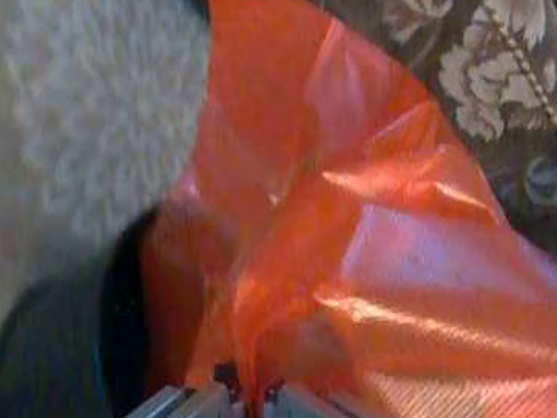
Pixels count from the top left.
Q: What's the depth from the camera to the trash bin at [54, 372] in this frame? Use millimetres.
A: 440 millimetres
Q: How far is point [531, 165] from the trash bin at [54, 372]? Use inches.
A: 33.0 inches
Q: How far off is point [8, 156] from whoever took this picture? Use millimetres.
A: 615 millimetres
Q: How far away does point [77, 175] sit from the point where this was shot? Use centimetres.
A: 68.7 centimetres
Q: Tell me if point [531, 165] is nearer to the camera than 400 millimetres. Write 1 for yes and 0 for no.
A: 0
